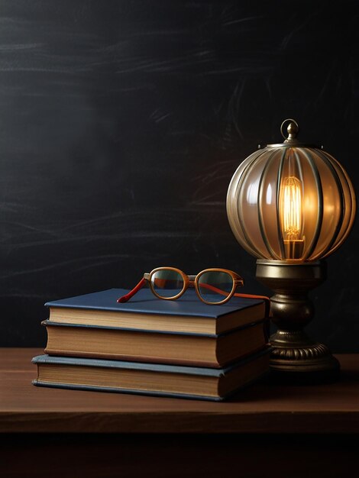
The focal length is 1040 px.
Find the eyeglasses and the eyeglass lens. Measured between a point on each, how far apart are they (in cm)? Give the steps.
Eyeglasses: at (201, 282), depth: about 140.1 cm
Eyeglass lens: at (215, 285), depth: about 141.0 cm
Gap in the image plane: about 1.9 cm
Depth gap = 141.0 - 140.1 = 0.9 cm
Distance = sqrt(gap in the image plane^2 + depth gap^2) = sqrt(1.9^2 + 0.9^2) = 2.1 cm
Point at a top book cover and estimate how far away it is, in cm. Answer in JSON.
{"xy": [156, 311], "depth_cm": 130.8}
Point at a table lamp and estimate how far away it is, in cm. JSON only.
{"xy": [291, 240], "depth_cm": 143.7}
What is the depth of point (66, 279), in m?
1.698
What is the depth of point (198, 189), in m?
1.690
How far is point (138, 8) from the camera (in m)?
1.682
